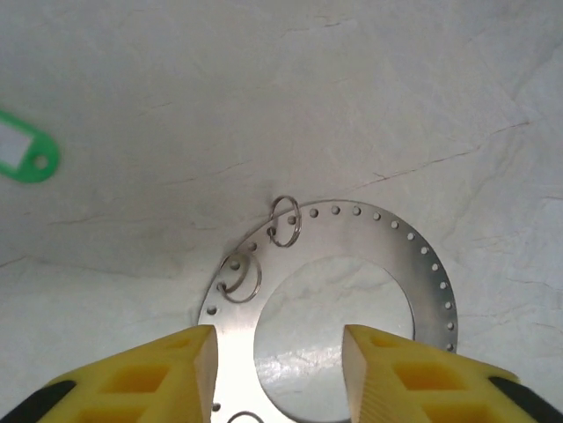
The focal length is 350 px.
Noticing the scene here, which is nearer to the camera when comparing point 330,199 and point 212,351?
point 212,351

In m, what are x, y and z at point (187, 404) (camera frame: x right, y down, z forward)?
(-0.017, 0.037, 0.066)

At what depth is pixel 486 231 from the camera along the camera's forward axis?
0.19 metres

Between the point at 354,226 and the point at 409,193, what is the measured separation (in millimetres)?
35

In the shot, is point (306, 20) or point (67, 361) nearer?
point (67, 361)

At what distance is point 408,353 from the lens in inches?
2.83

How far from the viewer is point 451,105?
0.18 metres

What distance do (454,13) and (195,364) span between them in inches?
8.32

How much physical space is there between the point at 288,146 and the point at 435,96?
87 mm

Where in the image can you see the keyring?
(387, 256)

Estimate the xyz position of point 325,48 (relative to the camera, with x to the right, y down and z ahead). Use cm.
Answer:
(2.4, -8.0, 16.8)

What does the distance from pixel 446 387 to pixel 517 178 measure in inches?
6.87

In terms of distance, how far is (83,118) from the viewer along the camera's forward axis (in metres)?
0.14

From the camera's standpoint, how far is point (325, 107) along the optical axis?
0.17 metres

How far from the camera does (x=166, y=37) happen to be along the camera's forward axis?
15.1 centimetres

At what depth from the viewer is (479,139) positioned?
0.621ft

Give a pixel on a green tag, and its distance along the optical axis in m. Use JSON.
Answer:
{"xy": [22, 159], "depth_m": 0.138}

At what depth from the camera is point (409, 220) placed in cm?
18.0

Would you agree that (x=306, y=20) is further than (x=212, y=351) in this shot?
Yes
